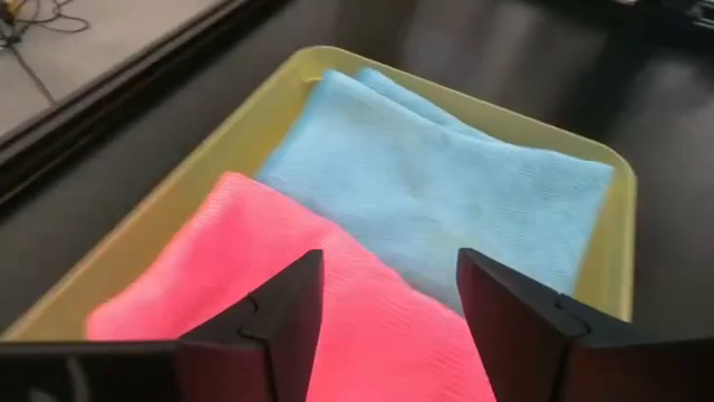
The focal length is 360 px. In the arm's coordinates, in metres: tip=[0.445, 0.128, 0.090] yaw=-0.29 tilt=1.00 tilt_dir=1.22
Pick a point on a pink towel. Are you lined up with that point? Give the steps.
Pink towel: pixel (395, 355)
Where the gripper would land if lowered straight down: (378, 306)
Error right in the picture ≈ 0.006 m
Error up in the picture ≈ -0.016 m
Picture right, in the arm's axes = (cos(yaw), sin(yaw)) = (cos(-0.29), sin(-0.29)) = (0.958, -0.286)
Picture up, in the arm's axes = (-sin(yaw), cos(yaw)) = (0.286, 0.958)
Move = error right · picture right + error up · picture up = 0.006 · (0.958, -0.286) + (-0.016) · (0.286, 0.958) = (0.001, -0.017) m
Goal = tip + move = (0.445, 0.128) + (0.001, -0.017) = (0.446, 0.111) m
Distance to move = √(0.001² + (-0.017)²) = 0.017 m
Lined up (within 0.02 m)? 0.017 < 0.02, so yes
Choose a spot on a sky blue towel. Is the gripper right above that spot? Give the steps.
Sky blue towel: pixel (430, 189)
Where the gripper would land if lowered straight down: (378, 306)
Error right in the picture ≈ 0.027 m
Error up in the picture ≈ 0.061 m
Picture right, in the arm's axes = (cos(yaw), sin(yaw)) = (cos(-0.29), sin(-0.29)) = (0.958, -0.286)
Picture up, in the arm's axes = (-sin(yaw), cos(yaw)) = (0.286, 0.958)
Move = error right · picture right + error up · picture up = 0.027 · (0.958, -0.286) + 0.061 · (0.286, 0.958) = (0.043, 0.051) m
Goal = tip + move = (0.445, 0.128) + (0.043, 0.051) = (0.488, 0.179) m
Distance to move = √(0.043² + 0.051²) = 0.067 m
Lined up (within 0.02 m)? 0.067 ≥ 0.02, so no
